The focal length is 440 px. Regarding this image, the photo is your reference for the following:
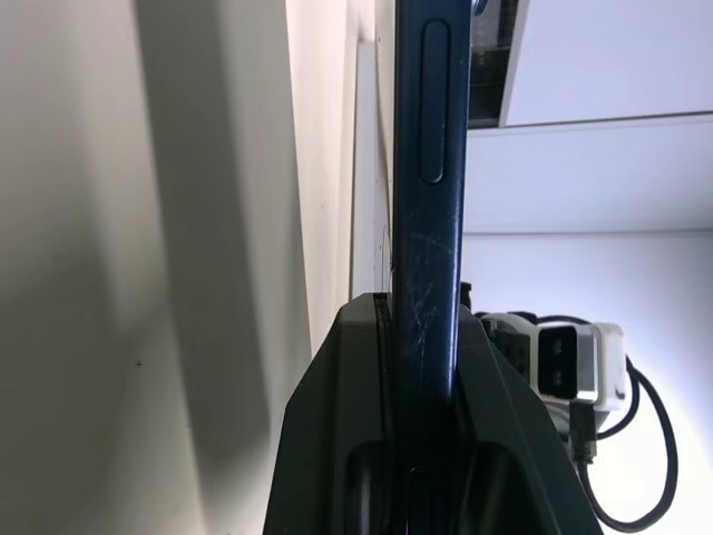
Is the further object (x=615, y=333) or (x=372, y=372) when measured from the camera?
(x=615, y=333)

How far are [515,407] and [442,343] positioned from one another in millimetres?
14

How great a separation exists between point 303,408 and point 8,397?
5.2 cm

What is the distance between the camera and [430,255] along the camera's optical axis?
0.204 ft

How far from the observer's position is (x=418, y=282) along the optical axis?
0.204 ft

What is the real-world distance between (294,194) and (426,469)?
13.2 centimetres

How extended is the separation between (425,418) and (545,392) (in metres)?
0.227

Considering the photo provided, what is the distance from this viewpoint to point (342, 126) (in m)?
0.265

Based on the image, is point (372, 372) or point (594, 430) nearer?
point (372, 372)

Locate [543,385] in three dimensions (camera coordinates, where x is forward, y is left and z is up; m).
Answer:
(0.264, -0.111, -0.070)

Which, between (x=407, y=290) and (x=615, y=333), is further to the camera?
(x=615, y=333)

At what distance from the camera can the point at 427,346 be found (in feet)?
0.205

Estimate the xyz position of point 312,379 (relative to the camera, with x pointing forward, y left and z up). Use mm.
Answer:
(68, 7, -17)

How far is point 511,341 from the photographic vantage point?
11.00 inches

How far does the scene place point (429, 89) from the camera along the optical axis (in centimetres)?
6.2

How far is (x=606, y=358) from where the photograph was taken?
0.233 metres

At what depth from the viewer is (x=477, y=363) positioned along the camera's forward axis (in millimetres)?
70

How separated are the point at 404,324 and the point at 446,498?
0.028 meters

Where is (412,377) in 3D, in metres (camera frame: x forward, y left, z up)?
(0.063, -0.008, -0.015)

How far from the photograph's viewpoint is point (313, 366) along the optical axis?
0.232 feet
